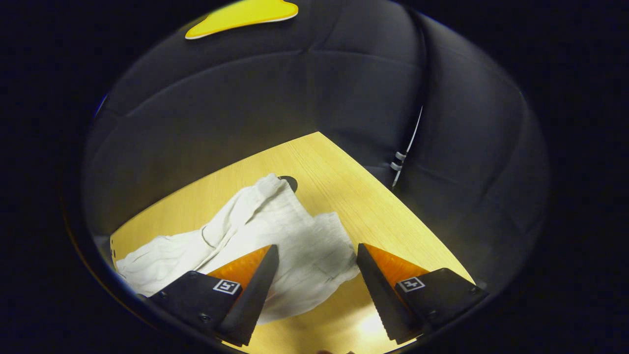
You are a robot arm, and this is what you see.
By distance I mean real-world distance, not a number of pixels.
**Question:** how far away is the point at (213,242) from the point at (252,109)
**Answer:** The distance is about 10.2 inches.

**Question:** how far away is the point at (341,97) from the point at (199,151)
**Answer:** The distance is about 13.2 inches.

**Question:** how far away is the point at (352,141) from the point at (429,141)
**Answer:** The distance is about 8.5 inches.

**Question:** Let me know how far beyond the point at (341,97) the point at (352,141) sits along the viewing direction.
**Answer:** Around 3.6 inches, I think.

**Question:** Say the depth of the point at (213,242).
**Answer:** 6.7 inches from the camera.

